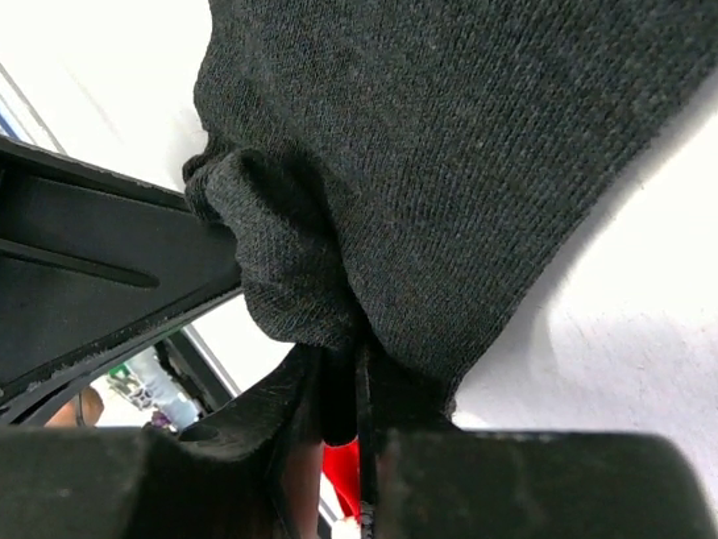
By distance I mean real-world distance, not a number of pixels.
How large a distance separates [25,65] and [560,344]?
0.271 m

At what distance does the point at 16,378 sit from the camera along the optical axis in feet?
0.398

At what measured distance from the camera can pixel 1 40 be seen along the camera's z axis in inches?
9.89

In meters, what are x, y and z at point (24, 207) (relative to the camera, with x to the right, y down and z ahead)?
(-0.085, -0.016, 0.131)

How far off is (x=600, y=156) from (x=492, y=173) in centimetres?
1.8

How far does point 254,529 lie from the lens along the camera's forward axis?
0.232 ft

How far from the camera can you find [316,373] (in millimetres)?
120

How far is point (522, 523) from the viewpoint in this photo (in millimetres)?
30

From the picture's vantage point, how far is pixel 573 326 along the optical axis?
0.096 metres

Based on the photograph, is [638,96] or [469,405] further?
[469,405]

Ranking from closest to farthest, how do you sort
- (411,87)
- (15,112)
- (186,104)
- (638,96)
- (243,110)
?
(638,96), (411,87), (243,110), (186,104), (15,112)

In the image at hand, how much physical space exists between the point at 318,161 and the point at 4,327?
89 mm

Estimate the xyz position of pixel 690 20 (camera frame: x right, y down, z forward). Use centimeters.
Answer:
(3.8, -2.8, 5.8)

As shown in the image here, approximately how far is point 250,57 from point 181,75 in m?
0.042

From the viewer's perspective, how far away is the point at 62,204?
0.435ft

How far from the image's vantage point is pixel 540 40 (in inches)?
2.79

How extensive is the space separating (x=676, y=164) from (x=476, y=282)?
4.2 cm

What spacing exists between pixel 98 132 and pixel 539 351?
0.209 metres

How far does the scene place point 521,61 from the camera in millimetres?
74

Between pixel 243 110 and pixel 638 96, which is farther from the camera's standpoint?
pixel 243 110

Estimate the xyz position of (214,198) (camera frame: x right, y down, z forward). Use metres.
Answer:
(-0.034, -0.017, 0.123)

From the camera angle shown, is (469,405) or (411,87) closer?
(411,87)

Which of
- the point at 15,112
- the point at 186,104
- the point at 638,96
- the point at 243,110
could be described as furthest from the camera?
the point at 15,112
